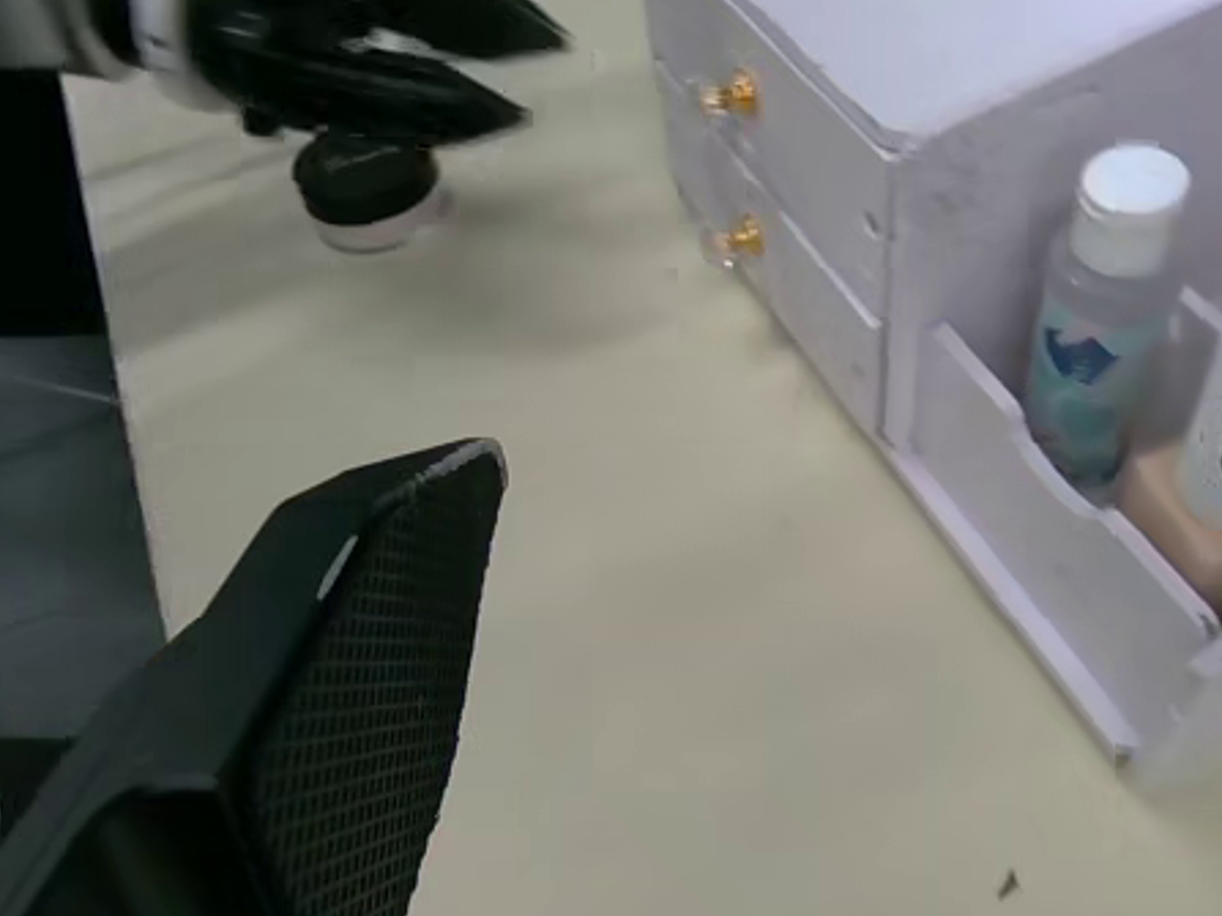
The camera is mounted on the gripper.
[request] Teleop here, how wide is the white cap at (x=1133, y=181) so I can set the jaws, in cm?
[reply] 2.1 cm
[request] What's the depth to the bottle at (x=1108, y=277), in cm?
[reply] 23.4 cm
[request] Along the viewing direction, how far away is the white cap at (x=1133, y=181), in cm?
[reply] 22.4 cm
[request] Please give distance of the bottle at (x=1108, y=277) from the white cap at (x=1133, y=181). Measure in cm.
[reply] 2.2 cm
